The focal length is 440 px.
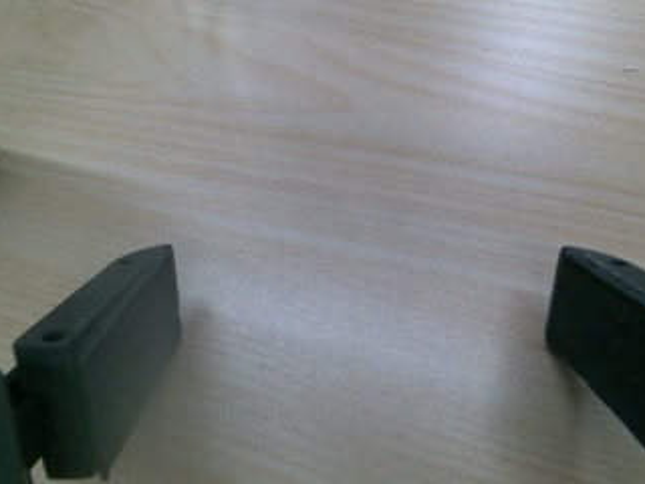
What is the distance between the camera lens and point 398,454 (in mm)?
89

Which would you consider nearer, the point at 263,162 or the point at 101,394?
the point at 101,394

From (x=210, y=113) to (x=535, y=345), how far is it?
0.109 metres

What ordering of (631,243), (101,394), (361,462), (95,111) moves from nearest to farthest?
1. (101,394)
2. (361,462)
3. (631,243)
4. (95,111)

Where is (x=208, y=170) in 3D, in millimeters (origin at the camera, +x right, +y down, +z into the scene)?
(-32, -20, 123)

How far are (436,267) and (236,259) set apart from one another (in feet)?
0.163

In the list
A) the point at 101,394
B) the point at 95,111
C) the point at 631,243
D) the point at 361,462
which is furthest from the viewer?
the point at 95,111

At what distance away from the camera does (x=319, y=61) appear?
14.3 cm

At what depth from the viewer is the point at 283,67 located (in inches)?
5.59

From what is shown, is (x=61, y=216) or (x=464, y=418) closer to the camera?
(x=464, y=418)

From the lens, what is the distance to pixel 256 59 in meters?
0.144

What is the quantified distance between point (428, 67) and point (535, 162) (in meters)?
0.046

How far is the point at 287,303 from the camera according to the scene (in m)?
0.104

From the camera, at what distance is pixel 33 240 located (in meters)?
0.113

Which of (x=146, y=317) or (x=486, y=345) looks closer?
(x=146, y=317)

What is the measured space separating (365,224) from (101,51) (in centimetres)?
10.9

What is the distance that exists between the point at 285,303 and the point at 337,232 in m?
0.023

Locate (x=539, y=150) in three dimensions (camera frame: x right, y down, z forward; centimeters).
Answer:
(6.2, -2.6, 12.5)

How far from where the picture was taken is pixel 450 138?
0.128 metres

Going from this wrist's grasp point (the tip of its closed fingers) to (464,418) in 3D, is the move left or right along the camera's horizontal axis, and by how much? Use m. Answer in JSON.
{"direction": "right", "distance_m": 0.021}

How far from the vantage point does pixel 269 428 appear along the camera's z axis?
9.1 centimetres

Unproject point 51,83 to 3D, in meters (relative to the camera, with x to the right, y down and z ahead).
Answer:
(-0.087, -0.051, 0.139)

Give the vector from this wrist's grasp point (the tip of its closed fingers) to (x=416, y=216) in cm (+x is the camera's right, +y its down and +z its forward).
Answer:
(1.5, -1.3, 0.3)

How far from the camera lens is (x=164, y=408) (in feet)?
0.306

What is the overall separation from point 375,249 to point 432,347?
2.8 centimetres

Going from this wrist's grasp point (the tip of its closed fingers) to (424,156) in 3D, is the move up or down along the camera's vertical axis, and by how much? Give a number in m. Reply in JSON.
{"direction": "up", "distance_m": 0.031}

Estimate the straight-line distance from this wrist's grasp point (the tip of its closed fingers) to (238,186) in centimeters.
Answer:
3.9
